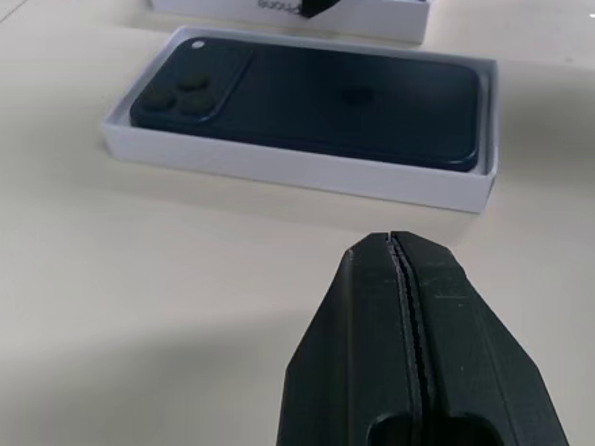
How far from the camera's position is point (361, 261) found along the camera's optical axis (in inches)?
3.15

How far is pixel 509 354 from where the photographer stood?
6.5 centimetres

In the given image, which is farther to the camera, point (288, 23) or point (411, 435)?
point (288, 23)

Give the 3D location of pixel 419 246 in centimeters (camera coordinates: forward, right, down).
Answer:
(8.5, 2.0, 0.4)

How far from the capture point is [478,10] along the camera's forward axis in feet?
1.04

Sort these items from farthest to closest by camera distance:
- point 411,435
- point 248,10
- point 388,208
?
point 248,10, point 388,208, point 411,435

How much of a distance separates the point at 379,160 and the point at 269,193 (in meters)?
0.05

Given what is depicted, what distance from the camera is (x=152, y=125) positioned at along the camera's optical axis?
226 mm

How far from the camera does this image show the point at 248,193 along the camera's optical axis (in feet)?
0.72

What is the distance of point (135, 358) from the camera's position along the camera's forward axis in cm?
17.1

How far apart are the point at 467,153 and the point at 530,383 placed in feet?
0.52

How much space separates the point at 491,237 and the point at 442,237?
0.02m

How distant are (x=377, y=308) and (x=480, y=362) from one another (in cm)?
1.5

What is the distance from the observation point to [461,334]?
6.6 cm

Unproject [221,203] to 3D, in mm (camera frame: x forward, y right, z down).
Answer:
(217, -30, -8)

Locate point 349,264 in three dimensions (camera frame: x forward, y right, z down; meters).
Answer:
(0.080, 0.008, 0.006)

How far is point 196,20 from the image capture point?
0.31 metres

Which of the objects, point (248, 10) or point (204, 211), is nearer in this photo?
point (204, 211)

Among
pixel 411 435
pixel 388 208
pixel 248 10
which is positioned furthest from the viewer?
pixel 248 10

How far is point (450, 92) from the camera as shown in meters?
0.23

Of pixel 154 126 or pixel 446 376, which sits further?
pixel 154 126

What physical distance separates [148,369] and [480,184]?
135 mm

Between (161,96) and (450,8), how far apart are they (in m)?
0.19
